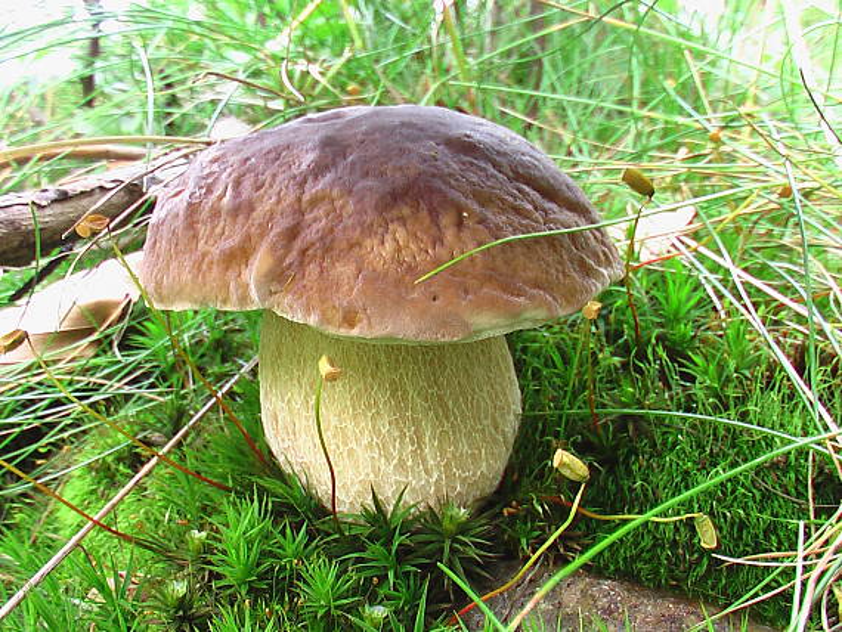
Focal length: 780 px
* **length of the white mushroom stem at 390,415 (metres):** 0.066
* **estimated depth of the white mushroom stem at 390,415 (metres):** 0.197
